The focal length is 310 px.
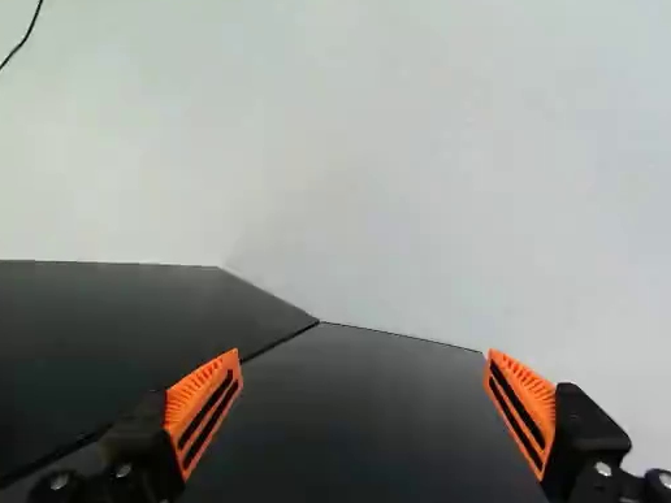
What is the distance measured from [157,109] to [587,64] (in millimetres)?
1300

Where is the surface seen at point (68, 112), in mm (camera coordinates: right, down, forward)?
(-975, -503, 1259)

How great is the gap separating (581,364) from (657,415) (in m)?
0.22

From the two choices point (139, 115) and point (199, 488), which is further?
point (139, 115)

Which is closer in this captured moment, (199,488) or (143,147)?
(199,488)

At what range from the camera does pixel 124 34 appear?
1.21 m

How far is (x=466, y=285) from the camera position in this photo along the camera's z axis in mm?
838

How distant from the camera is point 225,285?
0.88 m

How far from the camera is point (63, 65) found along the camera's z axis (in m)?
1.28

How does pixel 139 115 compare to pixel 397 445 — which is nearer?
pixel 397 445

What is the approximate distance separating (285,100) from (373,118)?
286mm

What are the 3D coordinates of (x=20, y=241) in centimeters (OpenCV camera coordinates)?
(-123.3, -3.6, 129.8)

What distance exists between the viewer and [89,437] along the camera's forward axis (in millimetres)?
273

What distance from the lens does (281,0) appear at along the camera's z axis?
3.465 ft

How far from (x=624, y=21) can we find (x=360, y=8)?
708 mm

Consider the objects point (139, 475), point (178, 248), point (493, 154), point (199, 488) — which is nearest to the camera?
point (139, 475)

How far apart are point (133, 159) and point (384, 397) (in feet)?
3.89

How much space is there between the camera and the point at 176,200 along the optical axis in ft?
3.65

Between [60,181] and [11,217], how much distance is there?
0.969ft

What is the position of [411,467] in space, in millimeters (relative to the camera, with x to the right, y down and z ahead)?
(74, 211, 276)

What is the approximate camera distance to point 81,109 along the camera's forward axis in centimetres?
124.3

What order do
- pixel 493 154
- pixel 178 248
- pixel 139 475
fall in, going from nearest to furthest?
1. pixel 139 475
2. pixel 493 154
3. pixel 178 248

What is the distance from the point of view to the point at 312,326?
0.87 meters
